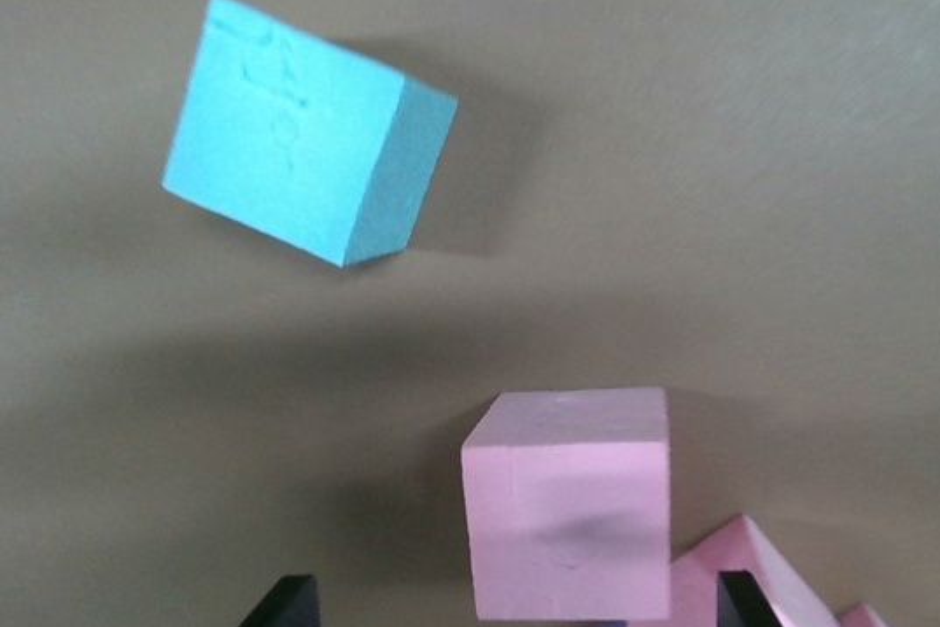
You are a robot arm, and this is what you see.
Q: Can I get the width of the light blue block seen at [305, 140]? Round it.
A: Close to 0.08 metres.
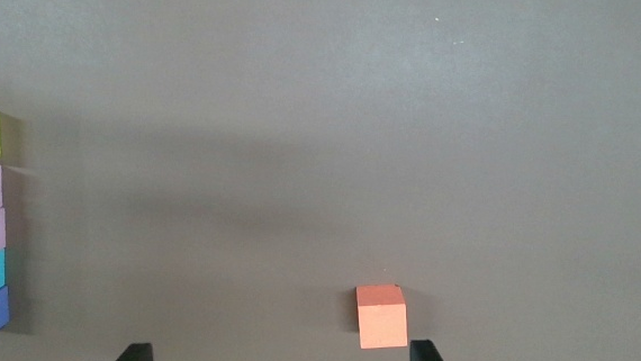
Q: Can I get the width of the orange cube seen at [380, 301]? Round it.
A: Close to 0.06 metres.
